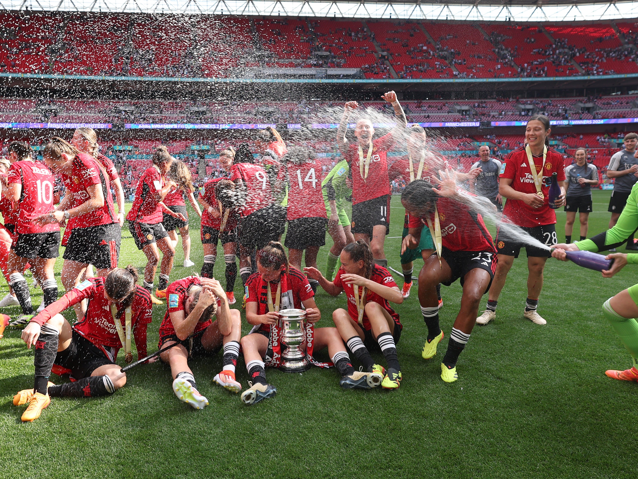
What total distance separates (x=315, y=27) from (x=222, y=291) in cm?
4028

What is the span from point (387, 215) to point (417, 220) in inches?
46.0

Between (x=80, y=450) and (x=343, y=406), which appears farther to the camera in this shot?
(x=343, y=406)

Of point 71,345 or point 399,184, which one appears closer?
point 71,345

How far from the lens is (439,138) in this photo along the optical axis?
39768 mm

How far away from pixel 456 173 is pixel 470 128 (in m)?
38.2

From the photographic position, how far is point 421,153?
18.1ft

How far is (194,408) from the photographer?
3.30 meters

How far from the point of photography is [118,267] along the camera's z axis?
4.36 metres

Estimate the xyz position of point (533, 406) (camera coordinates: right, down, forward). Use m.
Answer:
(1.59, 1.25, 3.56)

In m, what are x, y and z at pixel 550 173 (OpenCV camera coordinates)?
(2.55, -0.75, 5.24)

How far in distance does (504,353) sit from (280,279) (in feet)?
7.87

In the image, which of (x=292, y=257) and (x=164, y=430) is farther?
(x=292, y=257)

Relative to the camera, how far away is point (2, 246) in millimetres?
5430

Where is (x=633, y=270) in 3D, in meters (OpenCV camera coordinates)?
(5.49, 0.54, 8.51)

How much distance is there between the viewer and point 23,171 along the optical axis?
4954 millimetres

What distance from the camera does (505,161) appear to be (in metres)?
5.20

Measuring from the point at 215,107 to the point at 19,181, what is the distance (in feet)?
110

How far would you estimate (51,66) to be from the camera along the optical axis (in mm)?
31320

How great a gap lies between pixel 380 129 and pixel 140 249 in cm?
440

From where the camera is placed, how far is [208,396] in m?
3.50

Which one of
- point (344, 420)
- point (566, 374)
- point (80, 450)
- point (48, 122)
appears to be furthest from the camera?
point (48, 122)

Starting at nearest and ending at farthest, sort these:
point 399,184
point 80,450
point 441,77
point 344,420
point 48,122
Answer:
point 80,450, point 344,420, point 399,184, point 48,122, point 441,77
